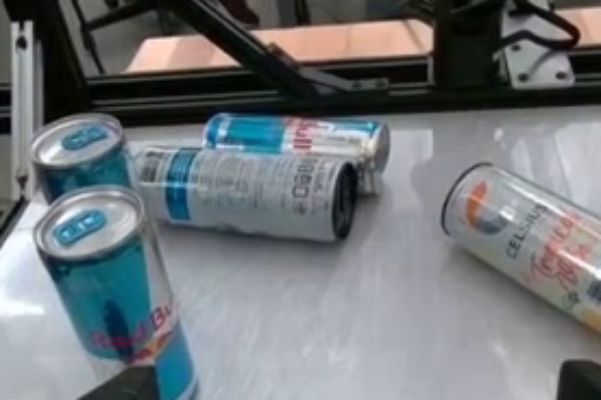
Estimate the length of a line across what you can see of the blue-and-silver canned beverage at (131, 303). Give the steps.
Physical size ≈ 5.0 cm
Edge pixels: (74, 328), (168, 287)
Size in the image = sqrt((168 - 74)^2 + (328 - 287)^2) = 103 px
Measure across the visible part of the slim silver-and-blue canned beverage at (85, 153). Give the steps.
Physical size ≈ 4.9 cm
Edge pixels: (34, 164), (126, 146)
Size in the image = sqrt((126 - 34)^2 + (164 - 146)^2) = 94 px
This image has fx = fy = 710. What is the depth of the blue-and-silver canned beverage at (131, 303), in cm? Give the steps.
Depth = focal length * physical size / size in the image = 710 * 5.0 / 103 = 34.5 cm
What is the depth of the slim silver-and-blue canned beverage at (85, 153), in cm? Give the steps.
Depth = focal length * physical size / size in the image = 710 * 4.9 / 94 = 37.0 cm
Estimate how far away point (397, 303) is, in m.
0.447
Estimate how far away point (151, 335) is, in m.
0.352
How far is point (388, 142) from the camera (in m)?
0.514
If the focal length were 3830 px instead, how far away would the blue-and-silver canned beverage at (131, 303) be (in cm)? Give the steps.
Depth = focal length * physical size / size in the image = 3830 * 5.0 / 103 = 185.9 cm
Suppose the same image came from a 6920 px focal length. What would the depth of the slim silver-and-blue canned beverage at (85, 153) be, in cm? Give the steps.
Depth = focal length * physical size / size in the image = 6920 * 4.9 / 94 = 360.7 cm
